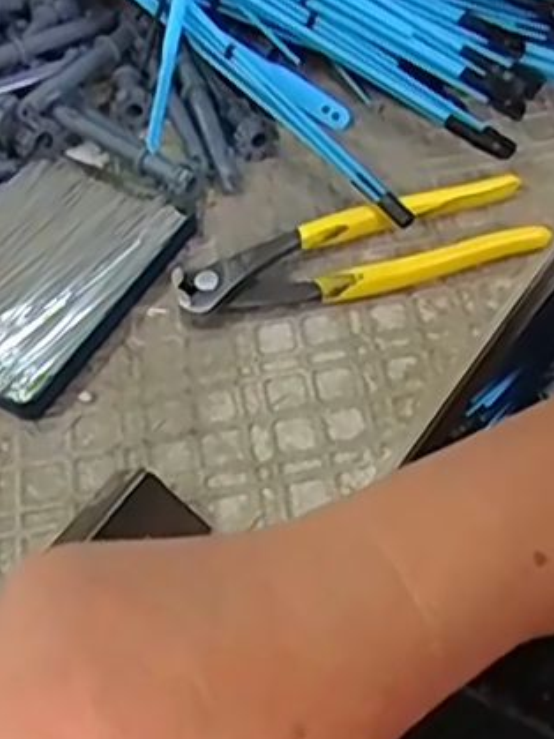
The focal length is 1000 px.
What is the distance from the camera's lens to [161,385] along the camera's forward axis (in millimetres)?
427

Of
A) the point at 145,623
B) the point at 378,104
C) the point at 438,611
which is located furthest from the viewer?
the point at 378,104

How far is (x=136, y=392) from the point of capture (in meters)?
0.426

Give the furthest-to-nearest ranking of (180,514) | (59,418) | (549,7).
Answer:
(549,7) → (59,418) → (180,514)

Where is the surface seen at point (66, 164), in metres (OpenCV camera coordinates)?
(-0.104, -0.101, 0.502)

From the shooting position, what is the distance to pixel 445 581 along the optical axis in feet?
0.686

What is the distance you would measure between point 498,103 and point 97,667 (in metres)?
0.374

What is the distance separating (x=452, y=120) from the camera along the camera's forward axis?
1.535ft

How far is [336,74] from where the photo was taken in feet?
1.717

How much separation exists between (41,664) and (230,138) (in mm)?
373

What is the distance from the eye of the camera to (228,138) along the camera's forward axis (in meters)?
0.505

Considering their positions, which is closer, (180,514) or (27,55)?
(180,514)

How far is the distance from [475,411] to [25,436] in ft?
1.353

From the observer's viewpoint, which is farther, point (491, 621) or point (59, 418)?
point (59, 418)

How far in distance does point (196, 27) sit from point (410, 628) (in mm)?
361

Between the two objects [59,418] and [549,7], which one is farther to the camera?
[549,7]

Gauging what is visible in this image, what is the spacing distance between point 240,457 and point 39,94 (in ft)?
0.751

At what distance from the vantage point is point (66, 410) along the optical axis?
16.63 inches

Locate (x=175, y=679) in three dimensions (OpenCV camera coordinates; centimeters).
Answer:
(-1.7, 5.3, 17.3)

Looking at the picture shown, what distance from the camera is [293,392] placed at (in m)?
0.417

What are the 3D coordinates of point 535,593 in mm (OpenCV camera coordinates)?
(57, 49, 218)

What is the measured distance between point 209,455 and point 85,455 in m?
0.050

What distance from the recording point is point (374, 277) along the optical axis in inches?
17.16
